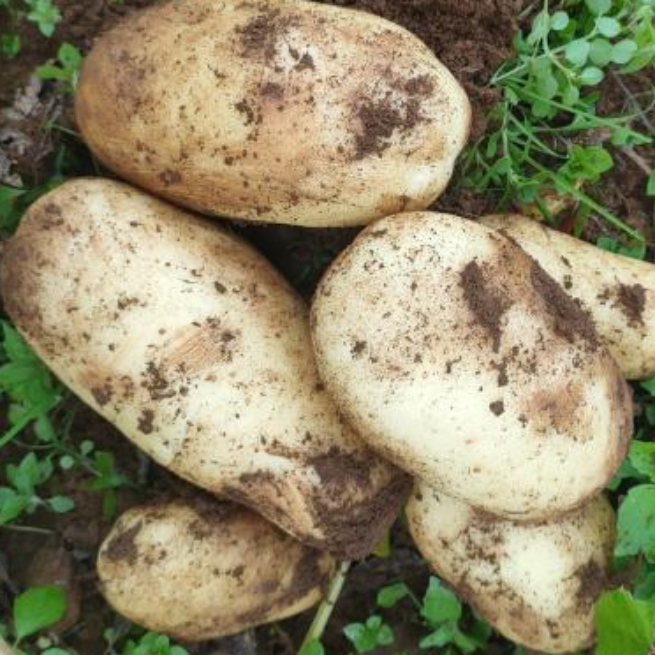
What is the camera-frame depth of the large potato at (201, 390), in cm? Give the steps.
Edge pixels: (27, 208), (396, 516)
True span across the view: about 15.2 cm
Span in the image = sqrt((396 - 27)^2 + (516 - 208)^2) = 481 px
Focal length: about 970 px
Distance from the camera = focal length * true span / span in the image = 970 * 15.2 / 481 = 30.7 cm
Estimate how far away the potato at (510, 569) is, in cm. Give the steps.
Edge pixels: (406, 524), (614, 524)
True span across the view: about 6.9 cm
Span in the image = 614 - 406 = 208 px
Distance from the camera = focal length * true span / span in the image = 970 * 6.9 / 208 = 32.2 cm
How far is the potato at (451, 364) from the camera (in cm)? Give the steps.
Edge pixels: (344, 249), (599, 494)
True span across the view: about 10.4 cm
Span in the image = sqrt((599 - 344)^2 + (494 - 249)^2) = 354 px
Distance from the camera = focal length * true span / span in the image = 970 * 10.4 / 354 = 28.5 cm
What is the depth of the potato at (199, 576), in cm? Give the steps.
Edge pixels: (107, 533), (317, 603)
True span across the view: about 7.5 cm
Span in the image = sqrt((317 - 107)^2 + (603 - 533)^2) = 221 px
Distance from the camera = focal length * true span / span in the image = 970 * 7.5 / 221 = 32.9 cm
